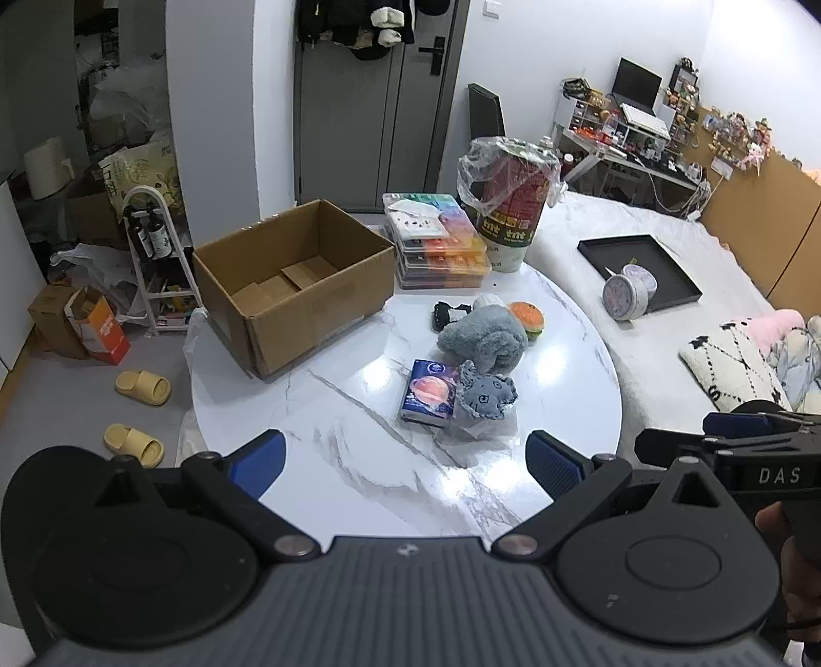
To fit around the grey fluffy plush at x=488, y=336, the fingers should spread 83 mm.
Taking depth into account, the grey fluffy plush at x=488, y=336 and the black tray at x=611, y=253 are 1085 mm apart.
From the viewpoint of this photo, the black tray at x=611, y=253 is 1208 mm away.
